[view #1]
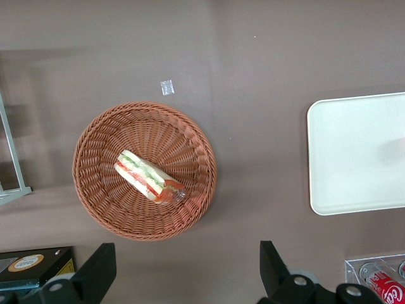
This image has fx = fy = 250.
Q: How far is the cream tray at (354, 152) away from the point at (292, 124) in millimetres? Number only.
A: 160
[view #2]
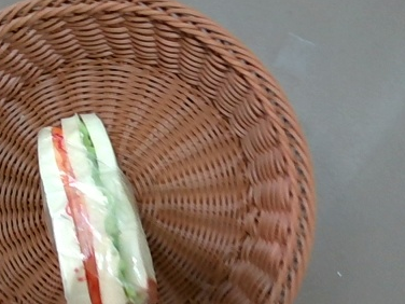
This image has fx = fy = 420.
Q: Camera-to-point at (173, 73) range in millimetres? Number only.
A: 325
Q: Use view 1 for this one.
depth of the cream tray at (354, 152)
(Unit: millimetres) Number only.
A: 556
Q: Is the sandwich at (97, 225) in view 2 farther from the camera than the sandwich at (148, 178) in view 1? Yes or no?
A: no
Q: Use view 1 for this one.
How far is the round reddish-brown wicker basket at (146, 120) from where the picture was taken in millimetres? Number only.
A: 533
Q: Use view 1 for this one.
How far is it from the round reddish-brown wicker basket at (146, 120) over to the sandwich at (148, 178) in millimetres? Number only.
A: 141
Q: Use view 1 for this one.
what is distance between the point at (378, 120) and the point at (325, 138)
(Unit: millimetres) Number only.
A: 123
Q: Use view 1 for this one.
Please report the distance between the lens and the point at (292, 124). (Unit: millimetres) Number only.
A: 548
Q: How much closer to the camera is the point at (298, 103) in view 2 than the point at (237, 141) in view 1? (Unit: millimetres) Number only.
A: 213
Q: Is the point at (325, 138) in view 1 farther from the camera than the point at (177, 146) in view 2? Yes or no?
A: yes
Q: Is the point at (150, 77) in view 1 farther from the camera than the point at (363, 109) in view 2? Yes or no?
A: yes
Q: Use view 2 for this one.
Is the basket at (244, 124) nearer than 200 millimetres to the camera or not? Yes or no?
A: no
